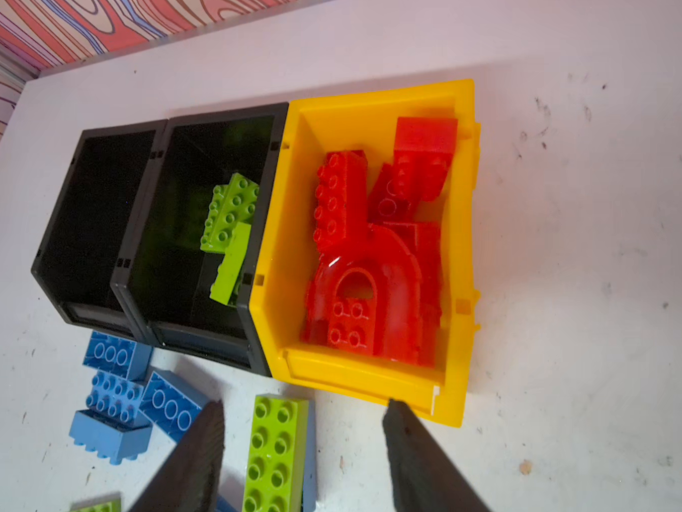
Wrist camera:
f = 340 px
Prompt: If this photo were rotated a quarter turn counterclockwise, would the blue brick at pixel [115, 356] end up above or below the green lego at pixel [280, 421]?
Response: below

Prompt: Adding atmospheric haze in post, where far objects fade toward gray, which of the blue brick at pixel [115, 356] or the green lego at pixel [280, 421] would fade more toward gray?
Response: the blue brick

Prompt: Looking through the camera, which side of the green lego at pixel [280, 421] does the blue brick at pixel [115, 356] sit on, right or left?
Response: left

